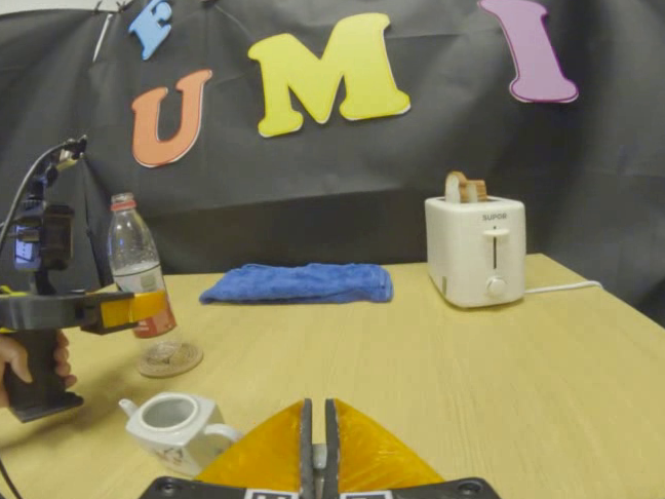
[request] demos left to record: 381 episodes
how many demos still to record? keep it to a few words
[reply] 381 episodes
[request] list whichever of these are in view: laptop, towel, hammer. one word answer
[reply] towel
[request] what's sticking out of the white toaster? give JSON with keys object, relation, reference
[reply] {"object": "bread", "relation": "in", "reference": "white toaster"}
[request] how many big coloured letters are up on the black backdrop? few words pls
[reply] four letters
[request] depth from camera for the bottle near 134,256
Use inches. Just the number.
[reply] 12.7
